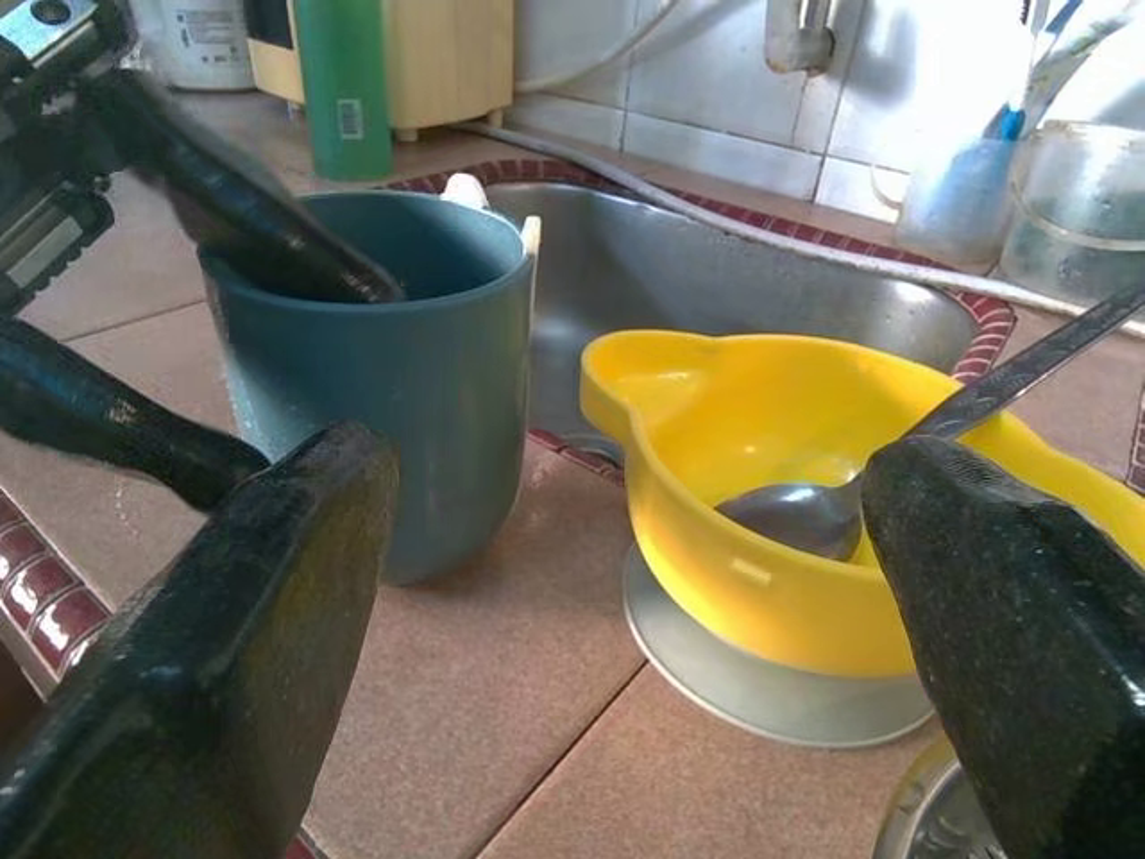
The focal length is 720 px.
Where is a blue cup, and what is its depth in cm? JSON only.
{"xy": [426, 367], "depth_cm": 16.2}
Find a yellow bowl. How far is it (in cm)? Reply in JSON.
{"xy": [712, 419], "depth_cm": 22.7}
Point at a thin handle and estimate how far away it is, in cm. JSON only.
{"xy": [988, 394], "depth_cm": 20.0}
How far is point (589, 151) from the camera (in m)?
0.66
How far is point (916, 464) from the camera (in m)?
0.09
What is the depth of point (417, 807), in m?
0.16
